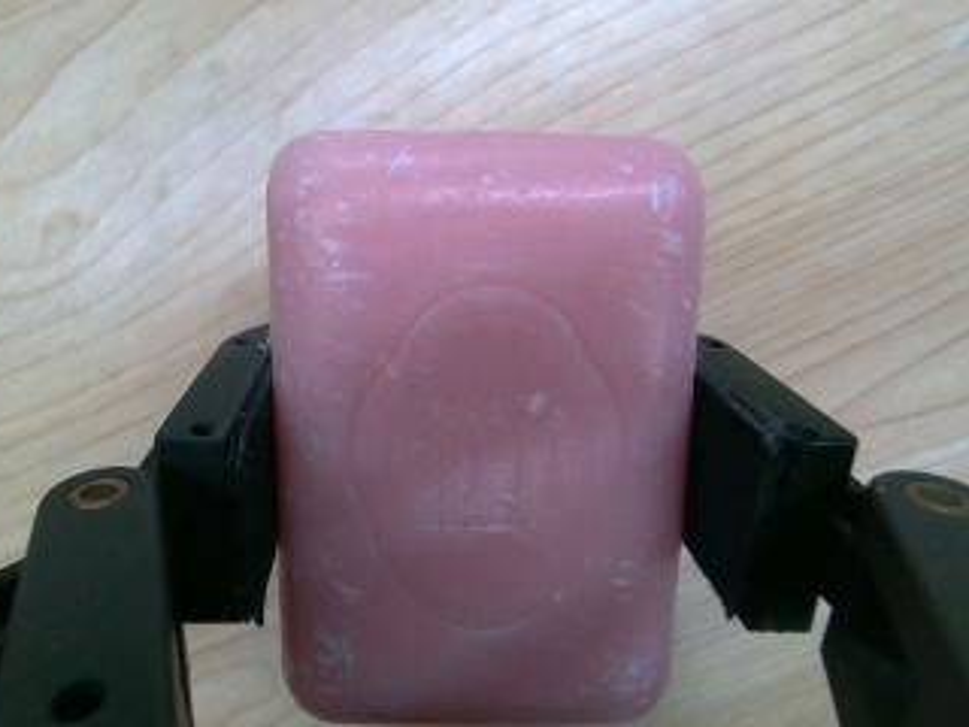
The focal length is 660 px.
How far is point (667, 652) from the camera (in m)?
0.089
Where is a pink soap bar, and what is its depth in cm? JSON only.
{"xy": [486, 255], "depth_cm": 7.7}
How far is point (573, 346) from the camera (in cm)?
7.9
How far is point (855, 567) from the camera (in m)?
0.069
